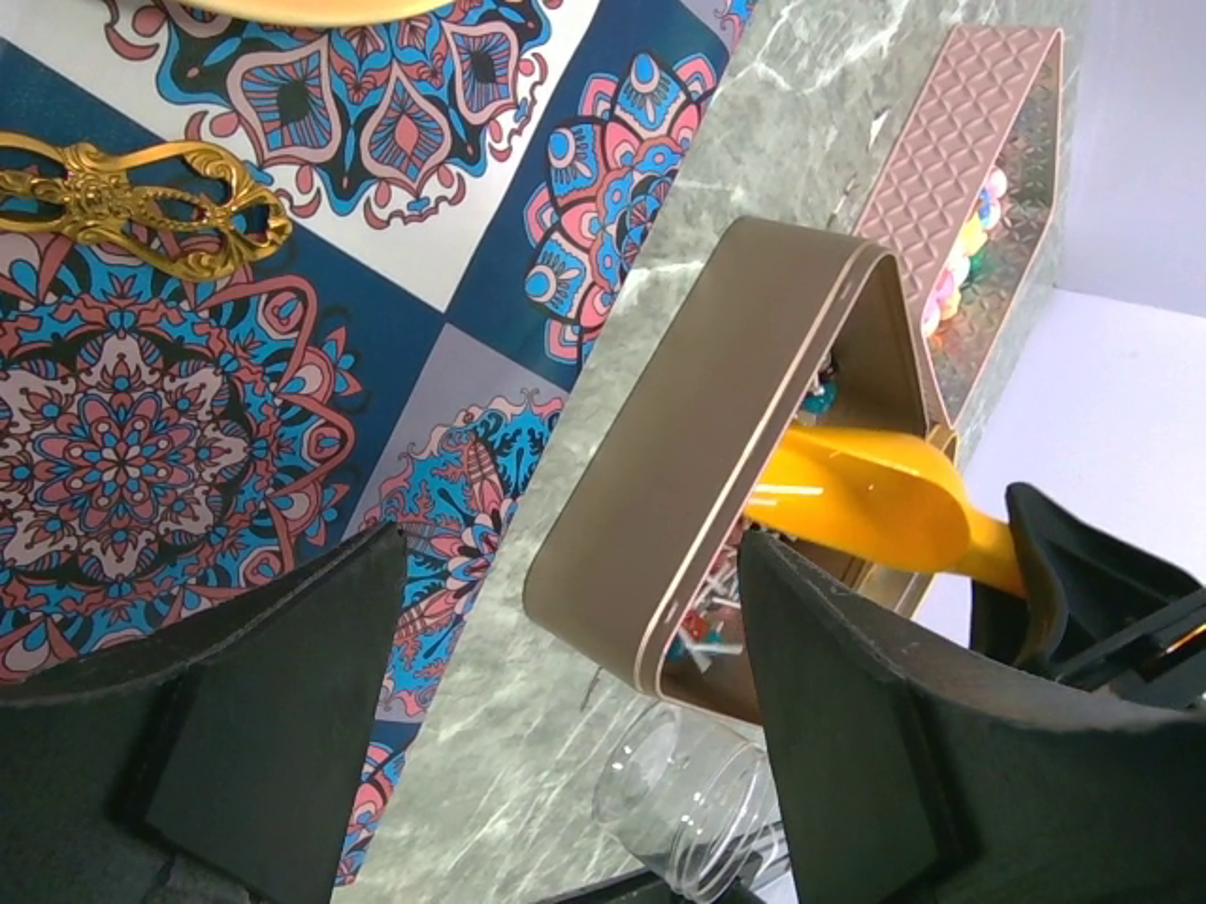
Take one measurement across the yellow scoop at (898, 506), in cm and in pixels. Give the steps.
Real span ≈ 5.6 cm
Endpoints: (881, 562), (919, 440)
Span in the image = √((919 - 881)² + (562 - 440)²) = 128 px
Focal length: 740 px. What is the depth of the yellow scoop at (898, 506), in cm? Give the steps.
Distance from the camera = focal length × real span / span in the image = 740 × 5.6 / 128 = 32.4 cm
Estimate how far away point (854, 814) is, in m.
0.082
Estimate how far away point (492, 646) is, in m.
0.266
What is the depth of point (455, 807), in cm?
28.5
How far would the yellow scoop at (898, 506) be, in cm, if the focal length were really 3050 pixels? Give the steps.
Distance from the camera = focal length × real span / span in the image = 3050 × 5.6 / 128 = 133.4 cm
